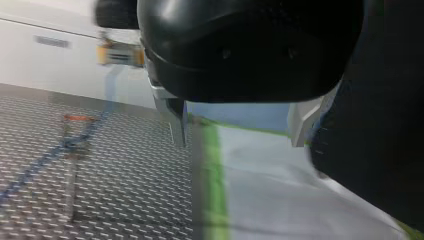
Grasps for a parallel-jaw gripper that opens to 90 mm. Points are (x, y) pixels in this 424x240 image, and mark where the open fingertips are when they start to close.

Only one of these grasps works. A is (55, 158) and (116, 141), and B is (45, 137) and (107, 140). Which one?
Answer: B

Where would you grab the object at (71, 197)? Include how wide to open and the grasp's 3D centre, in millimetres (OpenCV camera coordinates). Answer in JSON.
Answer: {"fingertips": [[44, 147], [104, 131]], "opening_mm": 75, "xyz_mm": [-171, 12, 375]}

